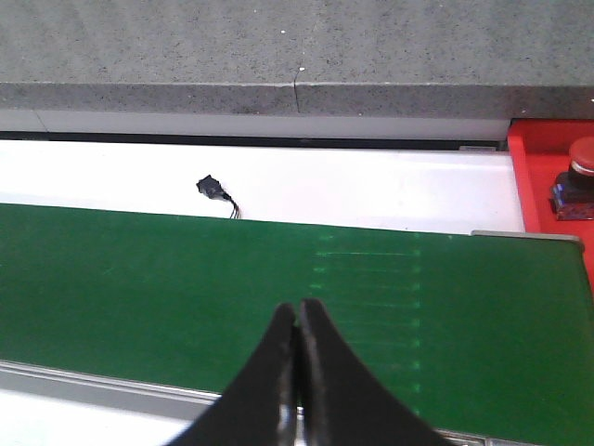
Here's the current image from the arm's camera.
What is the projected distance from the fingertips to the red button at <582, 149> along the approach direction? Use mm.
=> about 287 millimetres
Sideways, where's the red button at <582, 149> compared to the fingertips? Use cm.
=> right: 23.8 centimetres
